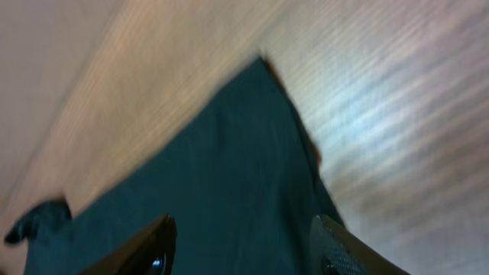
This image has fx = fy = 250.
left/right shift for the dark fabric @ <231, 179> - 9mm left
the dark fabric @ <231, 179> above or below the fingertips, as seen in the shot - above
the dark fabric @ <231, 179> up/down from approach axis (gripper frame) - 50mm down
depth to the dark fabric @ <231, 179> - 211mm
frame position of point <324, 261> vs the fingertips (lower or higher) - lower
